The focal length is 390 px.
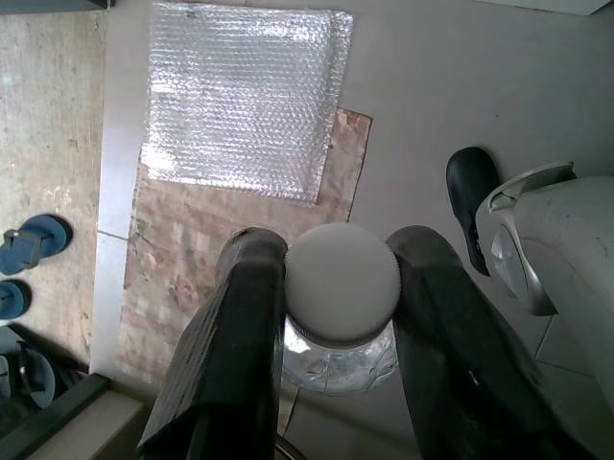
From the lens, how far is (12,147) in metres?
0.81

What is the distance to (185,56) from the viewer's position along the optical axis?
24.33 inches

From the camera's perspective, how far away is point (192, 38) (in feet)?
2.00

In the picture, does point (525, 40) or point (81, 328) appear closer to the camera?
point (525, 40)

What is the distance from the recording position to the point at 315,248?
0.09m

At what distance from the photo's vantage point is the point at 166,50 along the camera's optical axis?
0.62 metres

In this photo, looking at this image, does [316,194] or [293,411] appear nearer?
[316,194]

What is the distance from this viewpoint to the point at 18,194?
2.739ft

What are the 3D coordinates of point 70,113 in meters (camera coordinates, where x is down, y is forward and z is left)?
(-0.228, 0.762, 0.473)

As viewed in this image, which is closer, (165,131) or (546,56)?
(546,56)

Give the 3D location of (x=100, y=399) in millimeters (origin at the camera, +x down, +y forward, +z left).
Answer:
(361, 817, 445)

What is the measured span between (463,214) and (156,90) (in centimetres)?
53.3

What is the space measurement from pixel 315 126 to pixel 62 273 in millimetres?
675

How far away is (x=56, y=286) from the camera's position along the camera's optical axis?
884 millimetres

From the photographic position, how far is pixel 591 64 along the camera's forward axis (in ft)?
1.72

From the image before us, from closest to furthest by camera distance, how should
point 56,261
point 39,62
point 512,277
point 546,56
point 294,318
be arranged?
point 294,318, point 512,277, point 546,56, point 39,62, point 56,261

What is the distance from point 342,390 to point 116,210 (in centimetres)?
74.3

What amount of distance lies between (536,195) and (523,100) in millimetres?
370

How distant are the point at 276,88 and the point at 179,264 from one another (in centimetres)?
37.3

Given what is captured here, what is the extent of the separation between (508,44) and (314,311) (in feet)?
1.98

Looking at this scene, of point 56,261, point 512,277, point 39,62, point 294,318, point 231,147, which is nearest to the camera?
point 294,318

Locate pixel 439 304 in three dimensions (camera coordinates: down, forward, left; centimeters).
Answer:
(1.3, 6.6, -2.2)

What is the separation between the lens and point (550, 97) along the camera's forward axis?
1.786 feet
